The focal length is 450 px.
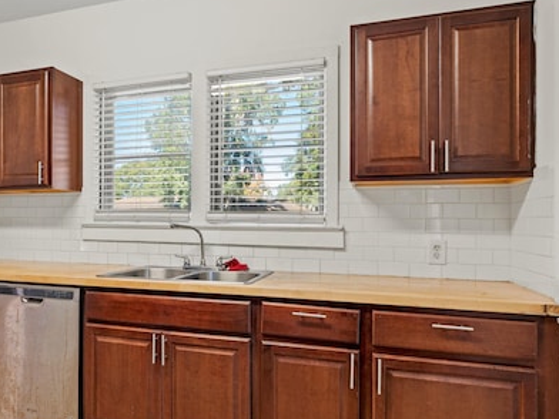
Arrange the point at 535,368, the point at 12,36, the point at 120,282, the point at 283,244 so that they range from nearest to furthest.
the point at 535,368 < the point at 120,282 < the point at 283,244 < the point at 12,36

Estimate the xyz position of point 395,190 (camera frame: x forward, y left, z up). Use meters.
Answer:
(2.62, -0.63, 0.10)

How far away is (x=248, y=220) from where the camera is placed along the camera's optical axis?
2.81 meters

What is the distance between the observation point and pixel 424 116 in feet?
7.36

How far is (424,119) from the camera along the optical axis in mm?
2241

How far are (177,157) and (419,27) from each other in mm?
1589

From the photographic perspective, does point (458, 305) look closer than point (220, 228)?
Yes

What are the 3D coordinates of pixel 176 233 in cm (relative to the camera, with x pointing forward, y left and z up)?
(289, 69, -16)

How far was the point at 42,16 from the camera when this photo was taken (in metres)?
3.21

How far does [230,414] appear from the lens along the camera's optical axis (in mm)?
2041

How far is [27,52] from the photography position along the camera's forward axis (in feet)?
10.6

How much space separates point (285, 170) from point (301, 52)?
701mm

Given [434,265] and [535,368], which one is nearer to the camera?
[535,368]

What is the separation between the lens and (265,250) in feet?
9.04

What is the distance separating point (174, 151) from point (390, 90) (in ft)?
4.65

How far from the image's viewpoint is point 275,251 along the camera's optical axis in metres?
2.74

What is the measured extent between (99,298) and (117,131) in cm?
135

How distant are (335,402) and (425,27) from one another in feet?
5.78

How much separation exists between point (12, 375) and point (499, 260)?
273cm

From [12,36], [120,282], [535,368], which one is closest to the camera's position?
[535,368]

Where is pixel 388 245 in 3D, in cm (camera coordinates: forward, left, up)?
(261, -60, -21)

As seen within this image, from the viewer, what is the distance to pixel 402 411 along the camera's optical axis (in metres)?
1.90

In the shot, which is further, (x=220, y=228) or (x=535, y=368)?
(x=220, y=228)
